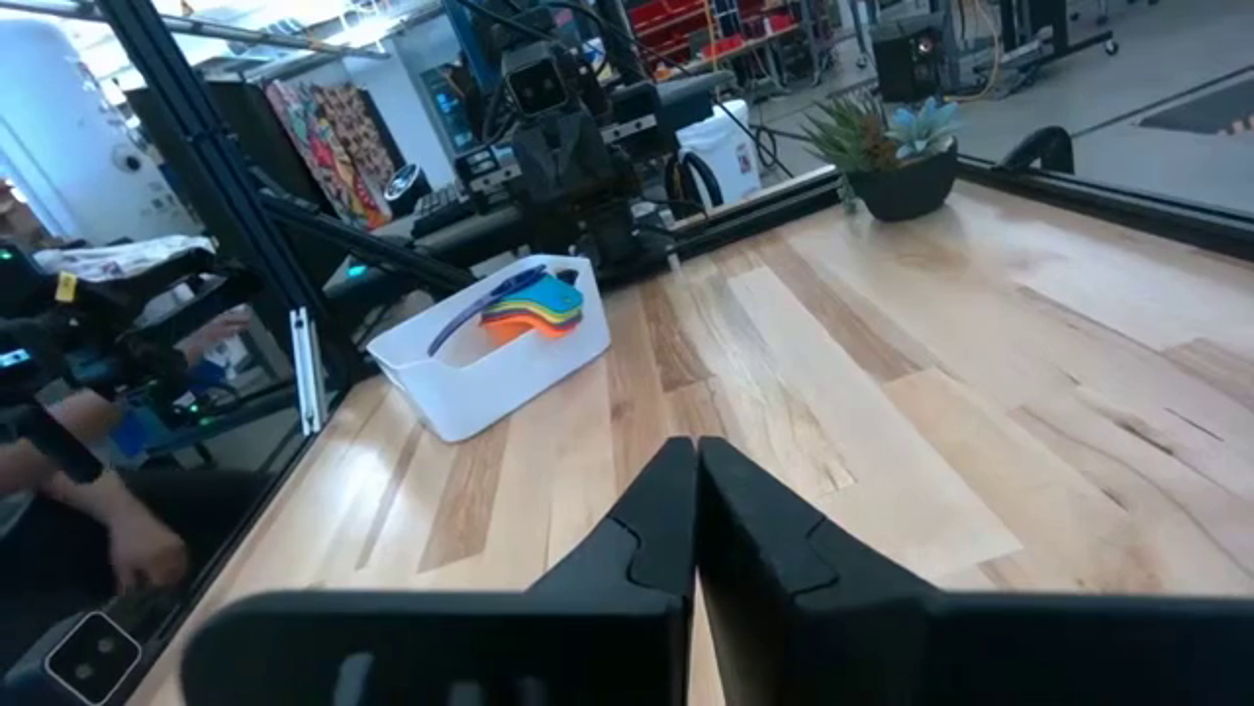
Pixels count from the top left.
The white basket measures 7.3 inches across.
